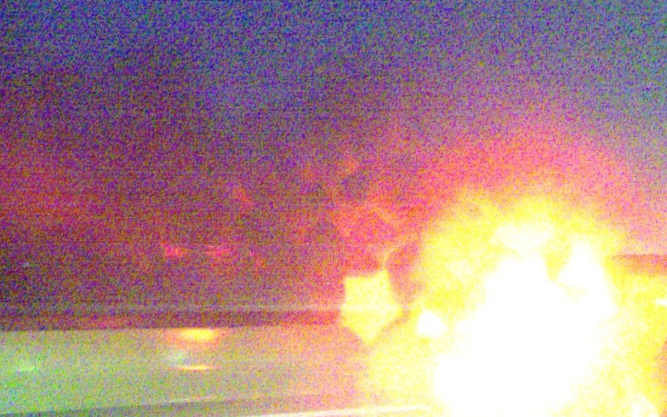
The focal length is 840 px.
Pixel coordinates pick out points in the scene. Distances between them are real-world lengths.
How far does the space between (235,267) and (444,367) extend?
1753mm

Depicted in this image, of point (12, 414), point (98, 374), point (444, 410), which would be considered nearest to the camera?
point (444, 410)

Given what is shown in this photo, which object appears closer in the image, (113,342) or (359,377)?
(359,377)

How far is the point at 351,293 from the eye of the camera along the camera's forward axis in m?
5.34

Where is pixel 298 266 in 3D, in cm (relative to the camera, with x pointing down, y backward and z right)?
(37, -556, -24)

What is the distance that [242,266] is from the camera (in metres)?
6.08

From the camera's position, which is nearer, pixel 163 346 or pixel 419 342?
pixel 419 342

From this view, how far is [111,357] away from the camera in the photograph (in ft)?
28.8

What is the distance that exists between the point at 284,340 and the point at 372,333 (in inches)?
22.4

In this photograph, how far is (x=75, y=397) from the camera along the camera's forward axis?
8.42 m

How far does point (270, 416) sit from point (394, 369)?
0.83m

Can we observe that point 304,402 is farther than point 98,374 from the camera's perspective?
No

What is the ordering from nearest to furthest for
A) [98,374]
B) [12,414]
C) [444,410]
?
[444,410]
[12,414]
[98,374]

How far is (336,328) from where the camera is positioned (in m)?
5.33

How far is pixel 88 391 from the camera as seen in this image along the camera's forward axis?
8.49 m

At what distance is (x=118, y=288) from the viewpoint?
30651 millimetres

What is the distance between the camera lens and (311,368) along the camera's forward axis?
5198 millimetres

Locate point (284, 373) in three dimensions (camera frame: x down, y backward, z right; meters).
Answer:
(1.03, -5.39, -0.33)

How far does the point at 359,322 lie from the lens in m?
5.22

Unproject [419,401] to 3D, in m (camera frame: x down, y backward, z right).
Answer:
(1.21, -5.40, 0.56)

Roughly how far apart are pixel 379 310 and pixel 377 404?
0.56m

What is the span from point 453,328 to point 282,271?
1218 mm

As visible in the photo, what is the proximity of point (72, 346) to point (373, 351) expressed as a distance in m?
4.50
